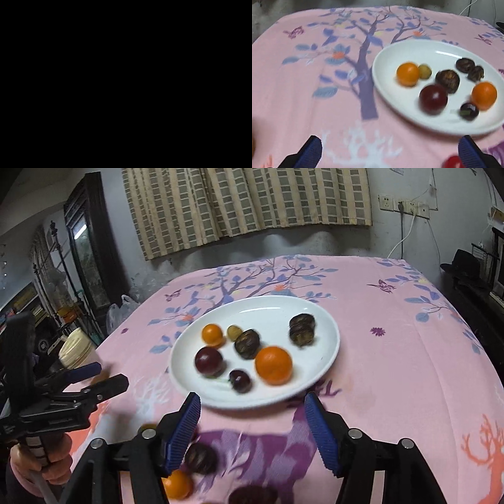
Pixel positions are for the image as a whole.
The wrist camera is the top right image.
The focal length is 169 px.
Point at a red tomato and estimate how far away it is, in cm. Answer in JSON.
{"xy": [453, 167], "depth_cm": 16.5}
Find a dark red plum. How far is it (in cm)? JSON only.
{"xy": [433, 99], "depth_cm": 22.1}
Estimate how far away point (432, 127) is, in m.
0.19
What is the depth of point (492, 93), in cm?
22.9
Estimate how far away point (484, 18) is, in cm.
110.8
